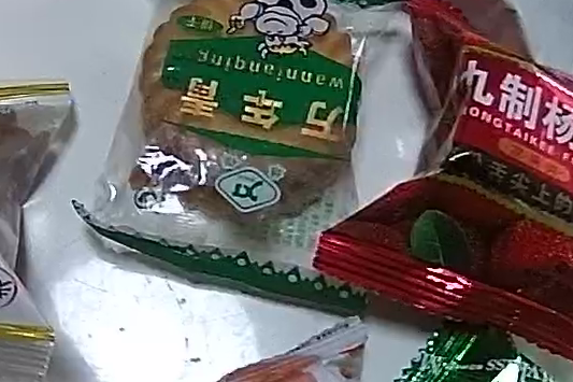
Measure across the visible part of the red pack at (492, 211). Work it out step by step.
Physical size ~ 5.9 cm
Edges: (453, 319), (546, 66)
Size in the image = sqrt((546 - 453)**2 + (319 - 66)**2) = 270 px
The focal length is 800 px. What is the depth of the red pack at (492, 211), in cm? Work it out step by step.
Depth = focal length * physical size / size in the image = 800 * 5.9 / 270 = 17.5 cm
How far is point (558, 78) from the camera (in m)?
0.170
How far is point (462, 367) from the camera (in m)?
0.170
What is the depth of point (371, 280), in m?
0.165
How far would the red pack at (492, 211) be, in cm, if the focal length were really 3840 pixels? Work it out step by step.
Depth = focal length * physical size / size in the image = 3840 * 5.9 / 270 = 83.9 cm
